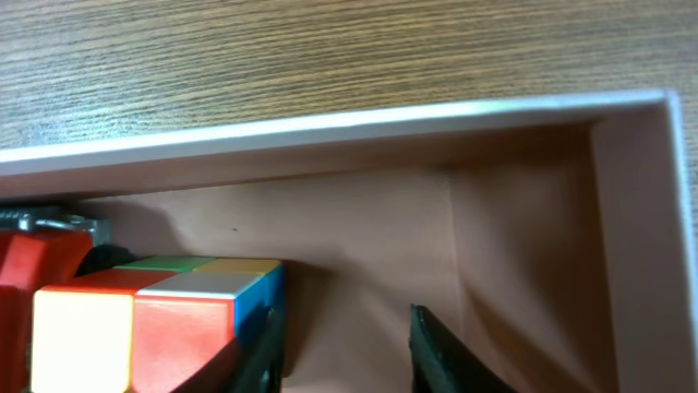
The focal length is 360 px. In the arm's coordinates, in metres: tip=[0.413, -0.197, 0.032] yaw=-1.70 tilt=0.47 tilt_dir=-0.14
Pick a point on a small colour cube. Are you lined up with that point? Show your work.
Small colour cube: pixel (83, 307)
Where the gripper would land: (345, 288)
Offset right in the picture: about -0.063 m
Offset up in the picture: about 0.007 m (as if seen from straight overhead; perspective puts the point's pixel below the landing spot)
Picture right, in the arm's axes = (cos(yaw), sin(yaw)) = (cos(-1.70), sin(-1.70)) = (-0.129, -0.992)
Picture up, in the arm's axes = (-sin(yaw), cos(yaw)) = (0.992, -0.129)
Move = offset right * picture right + offset up * picture up = -0.063 * (-0.129, -0.992) + 0.007 * (0.992, -0.129) = (0.015, 0.062) m
Goal = tip + move = (0.413, -0.197) + (0.015, 0.062) = (0.428, -0.135) m
Distance to move = sqrt(0.015^2 + 0.062^2) = 0.064 m
Lined up (within 0.02 m)? 0.064 >= 0.02, so no
